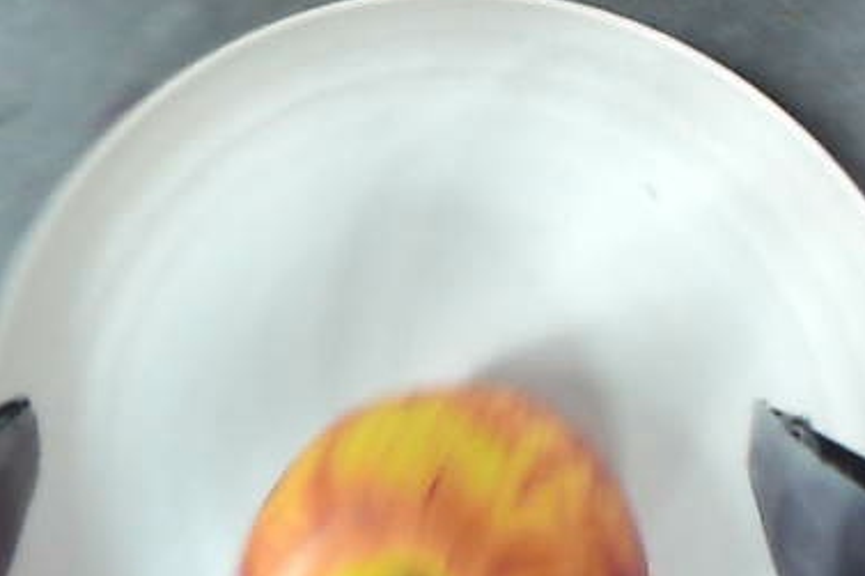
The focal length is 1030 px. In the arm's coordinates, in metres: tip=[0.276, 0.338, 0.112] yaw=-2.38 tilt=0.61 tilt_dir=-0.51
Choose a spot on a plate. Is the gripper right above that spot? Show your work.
Plate: pixel (411, 187)
Going straight down, the gripper lands at: (453, 432)
Error right in the image ≈ -0.020 m
Error up in the image ≈ 0.055 m
Image right, in the arm's axes = (cos(yaw), sin(yaw)) = (cos(-2.38), sin(-2.38)) = (-0.724, -0.690)
Image up, in the arm's axes = (-sin(yaw), cos(yaw)) = (0.690, -0.724)
Move = error right * image right + error up * image up = -0.020 * (-0.724, -0.690) + 0.055 * (0.690, -0.724) = (0.052, -0.026) m
Target = tip + move = (0.276, 0.338) + (0.052, -0.026) = (0.328, 0.312) m
Distance to move = sqrt(0.052^2 + (-0.026)^2) = 0.058 m
Lined up (within 0.02 m)? 0.058 >= 0.02, so no
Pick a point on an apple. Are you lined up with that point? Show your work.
Apple: pixel (448, 547)
Going straight down, the gripper lands at: (453, 432)
Error right in the image ≈ -0.001 m
Error up in the image ≈ -0.017 m
Image right, in the arm's axes = (cos(yaw), sin(yaw)) = (cos(-2.38), sin(-2.38)) = (-0.724, -0.690)
Image up, in the arm's axes = (-sin(yaw), cos(yaw)) = (0.690, -0.724)
Move = error right * image right + error up * image up = -0.001 * (-0.724, -0.690) + (-0.017) * (0.690, -0.724) = (-0.011, 0.013) m
Target = tip + move = (0.276, 0.338) + (-0.011, 0.013) = (0.265, 0.351) m
Distance to move = sqrt((-0.011)^2 + 0.013^2) = 0.017 m
Lined up (within 0.02 m)? 0.017 < 0.02, so yes
